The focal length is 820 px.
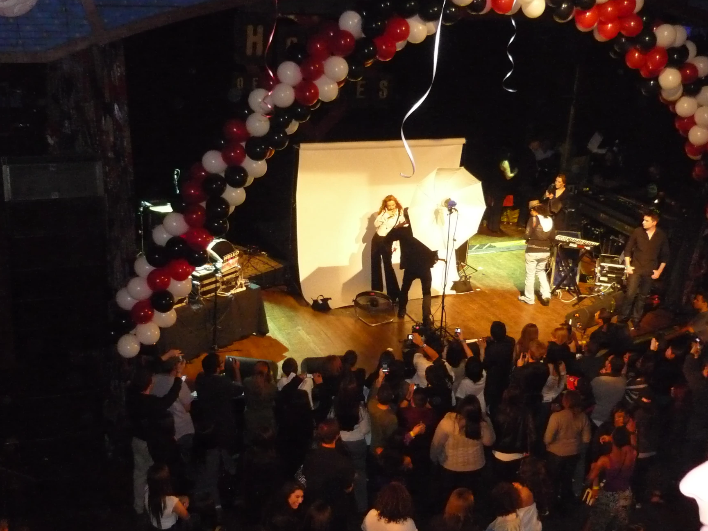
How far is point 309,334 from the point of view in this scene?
9.56 m

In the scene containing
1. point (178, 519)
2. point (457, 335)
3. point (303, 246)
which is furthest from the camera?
point (303, 246)

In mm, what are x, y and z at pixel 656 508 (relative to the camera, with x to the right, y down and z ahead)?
(2373, 1905, 6428)

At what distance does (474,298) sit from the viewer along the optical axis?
10.8 m

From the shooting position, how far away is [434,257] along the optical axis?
31.8ft

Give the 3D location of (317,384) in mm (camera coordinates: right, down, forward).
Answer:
(-271, 891, 6105)

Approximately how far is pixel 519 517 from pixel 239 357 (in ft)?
11.1

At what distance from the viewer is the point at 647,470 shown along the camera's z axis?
19.7 ft

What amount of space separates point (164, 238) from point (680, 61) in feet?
16.0

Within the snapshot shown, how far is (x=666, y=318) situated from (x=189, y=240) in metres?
5.12

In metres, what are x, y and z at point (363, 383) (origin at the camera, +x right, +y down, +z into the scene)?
(0.07, 0.90, 6.25)

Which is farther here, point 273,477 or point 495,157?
point 495,157

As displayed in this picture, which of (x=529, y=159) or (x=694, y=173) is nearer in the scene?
(x=694, y=173)

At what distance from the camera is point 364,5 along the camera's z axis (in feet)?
21.1

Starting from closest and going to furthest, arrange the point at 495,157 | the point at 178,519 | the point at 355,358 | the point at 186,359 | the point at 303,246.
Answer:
the point at 178,519 → the point at 355,358 → the point at 186,359 → the point at 303,246 → the point at 495,157

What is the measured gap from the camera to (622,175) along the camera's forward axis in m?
12.5

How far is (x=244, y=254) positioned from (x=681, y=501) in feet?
20.5

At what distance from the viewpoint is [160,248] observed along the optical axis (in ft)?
21.6

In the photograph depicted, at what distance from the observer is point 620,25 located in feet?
23.5

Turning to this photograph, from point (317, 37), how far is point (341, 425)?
3.02 meters

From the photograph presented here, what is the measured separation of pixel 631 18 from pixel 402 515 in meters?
4.97

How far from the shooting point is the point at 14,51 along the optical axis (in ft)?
19.8

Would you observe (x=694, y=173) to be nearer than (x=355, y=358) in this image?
No
